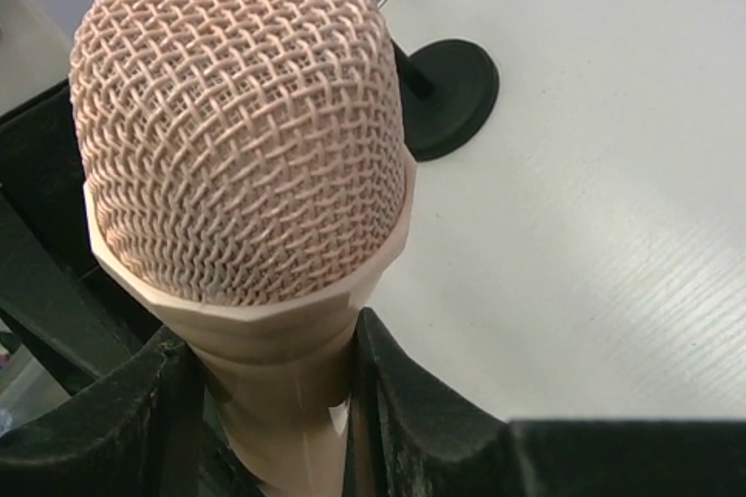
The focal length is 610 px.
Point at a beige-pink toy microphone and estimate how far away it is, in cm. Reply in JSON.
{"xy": [249, 164], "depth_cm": 7.5}
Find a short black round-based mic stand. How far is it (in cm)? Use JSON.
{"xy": [449, 79], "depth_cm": 50.5}
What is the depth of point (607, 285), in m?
0.38
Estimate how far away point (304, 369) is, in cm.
11.3
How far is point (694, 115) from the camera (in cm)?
38.1
